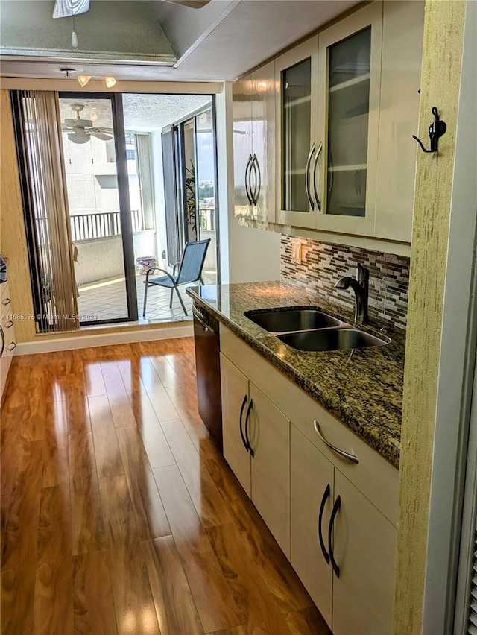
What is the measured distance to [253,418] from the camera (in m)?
2.32

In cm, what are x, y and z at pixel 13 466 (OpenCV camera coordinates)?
(-130, 86, 306)

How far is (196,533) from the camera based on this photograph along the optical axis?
2.45 m

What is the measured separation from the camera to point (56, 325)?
515 cm

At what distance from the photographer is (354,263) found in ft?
8.57

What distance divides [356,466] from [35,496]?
1991 mm

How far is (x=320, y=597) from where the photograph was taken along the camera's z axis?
5.87ft

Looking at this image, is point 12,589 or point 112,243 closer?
point 12,589

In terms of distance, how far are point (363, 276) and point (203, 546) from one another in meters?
1.40

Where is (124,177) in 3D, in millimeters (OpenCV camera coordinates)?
(-1114, -1370, 5184)

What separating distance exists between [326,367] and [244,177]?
5.26 feet

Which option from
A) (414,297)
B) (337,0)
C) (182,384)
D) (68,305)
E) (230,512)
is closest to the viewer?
(414,297)

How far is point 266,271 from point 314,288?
6.65 feet

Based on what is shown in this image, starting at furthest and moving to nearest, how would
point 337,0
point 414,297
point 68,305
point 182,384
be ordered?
point 68,305, point 182,384, point 337,0, point 414,297

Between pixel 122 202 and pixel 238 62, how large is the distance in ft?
7.98

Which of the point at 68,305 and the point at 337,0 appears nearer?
the point at 337,0

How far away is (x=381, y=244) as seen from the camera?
5.96 ft

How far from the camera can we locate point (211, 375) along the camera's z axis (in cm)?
302

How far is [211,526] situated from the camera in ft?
8.18

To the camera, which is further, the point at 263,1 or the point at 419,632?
the point at 263,1

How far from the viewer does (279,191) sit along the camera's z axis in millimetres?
2650

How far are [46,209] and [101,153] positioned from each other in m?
0.79

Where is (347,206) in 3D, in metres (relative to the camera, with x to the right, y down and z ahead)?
(0.42, -0.42, 2.02)
